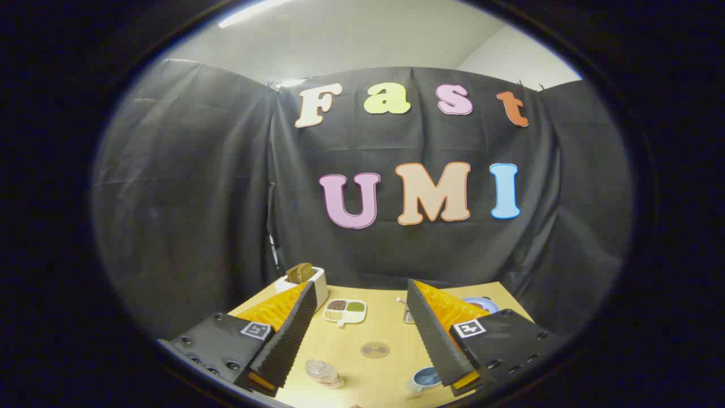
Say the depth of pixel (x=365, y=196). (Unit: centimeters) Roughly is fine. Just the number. 86
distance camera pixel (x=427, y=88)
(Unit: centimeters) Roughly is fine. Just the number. 73
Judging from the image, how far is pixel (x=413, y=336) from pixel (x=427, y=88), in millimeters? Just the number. 1249
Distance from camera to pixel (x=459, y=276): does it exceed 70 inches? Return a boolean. false
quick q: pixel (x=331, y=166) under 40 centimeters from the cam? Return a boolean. false
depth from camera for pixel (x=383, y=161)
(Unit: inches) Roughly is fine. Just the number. 32
